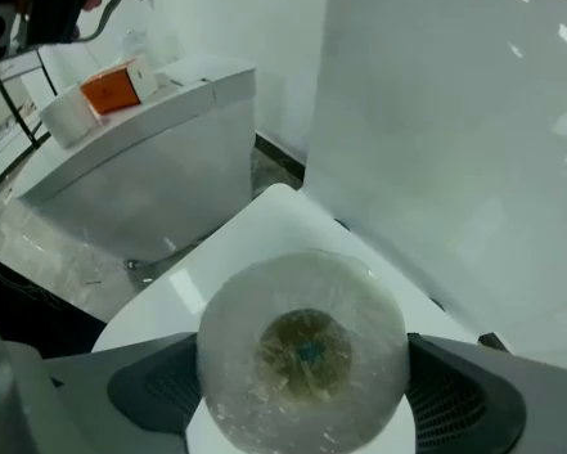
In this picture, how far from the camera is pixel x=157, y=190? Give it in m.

Approx. 0.466 m.

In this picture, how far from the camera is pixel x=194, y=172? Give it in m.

Approx. 0.510 m.

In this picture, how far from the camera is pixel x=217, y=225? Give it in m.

Approx. 0.742 m.

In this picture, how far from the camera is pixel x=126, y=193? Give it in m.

Approx. 0.408 m.

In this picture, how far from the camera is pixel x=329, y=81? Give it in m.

Approx. 0.163 m.

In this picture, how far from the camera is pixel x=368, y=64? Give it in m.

Approx. 0.125 m.

